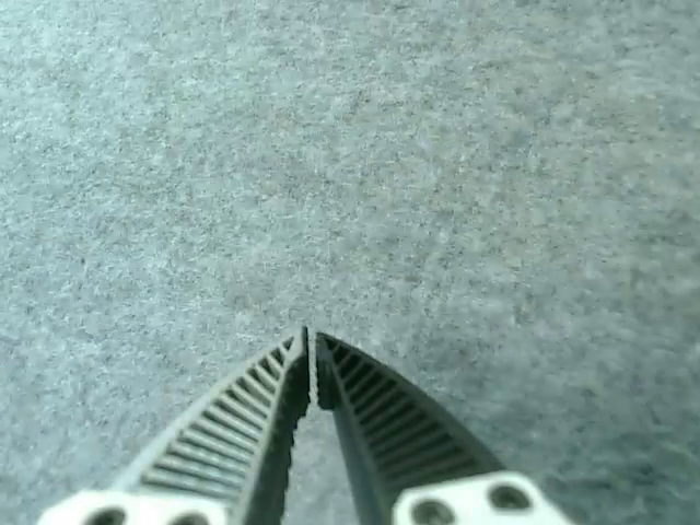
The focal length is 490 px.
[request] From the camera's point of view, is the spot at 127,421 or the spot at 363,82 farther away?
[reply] spot at 363,82
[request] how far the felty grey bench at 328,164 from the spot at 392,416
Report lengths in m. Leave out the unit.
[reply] 0.138
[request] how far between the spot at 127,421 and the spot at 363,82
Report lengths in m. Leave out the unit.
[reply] 0.175
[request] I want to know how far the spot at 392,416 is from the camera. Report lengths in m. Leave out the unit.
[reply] 0.099
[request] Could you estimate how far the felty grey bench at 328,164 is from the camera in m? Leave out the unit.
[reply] 0.215
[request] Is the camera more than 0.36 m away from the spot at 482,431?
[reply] no
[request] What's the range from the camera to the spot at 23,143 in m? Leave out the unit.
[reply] 0.259
